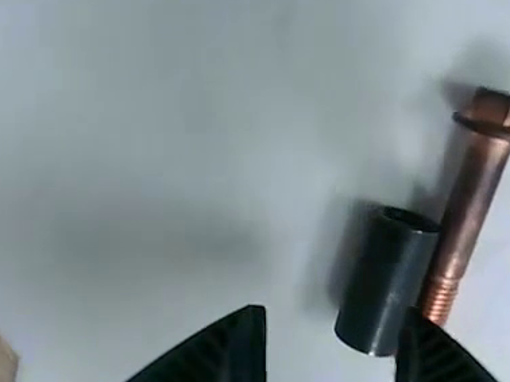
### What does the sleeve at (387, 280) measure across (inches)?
about 0.7 in

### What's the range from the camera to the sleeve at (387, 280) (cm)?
about 14.2 cm

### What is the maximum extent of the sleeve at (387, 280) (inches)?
about 1.4 in

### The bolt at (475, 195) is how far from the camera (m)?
about 0.142 m

